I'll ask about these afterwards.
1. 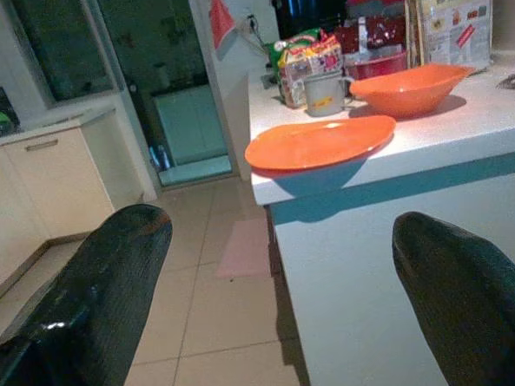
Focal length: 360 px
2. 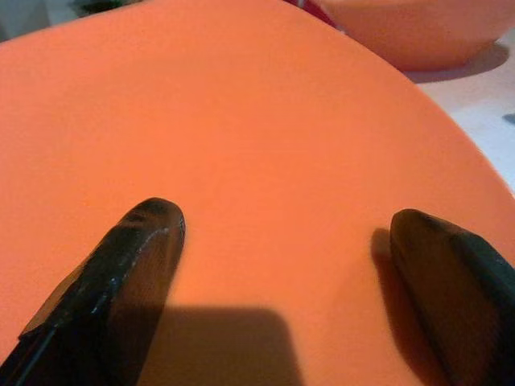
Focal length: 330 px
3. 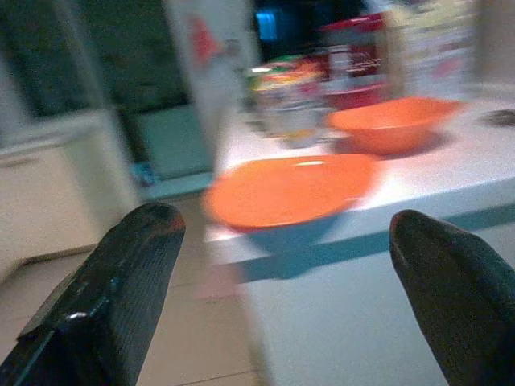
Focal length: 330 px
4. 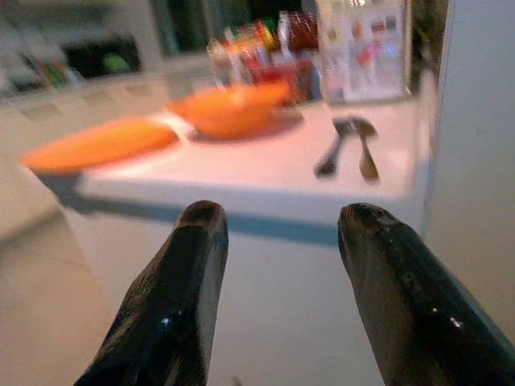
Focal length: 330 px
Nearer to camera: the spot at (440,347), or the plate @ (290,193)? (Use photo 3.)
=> The spot at (440,347).
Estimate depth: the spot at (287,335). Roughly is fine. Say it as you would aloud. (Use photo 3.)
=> Forty-six centimetres.
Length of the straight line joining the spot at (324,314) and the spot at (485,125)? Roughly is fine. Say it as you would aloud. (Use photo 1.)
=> Thirty-eight centimetres.
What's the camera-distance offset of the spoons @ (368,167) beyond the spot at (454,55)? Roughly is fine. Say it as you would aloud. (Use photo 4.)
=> Eleven centimetres.
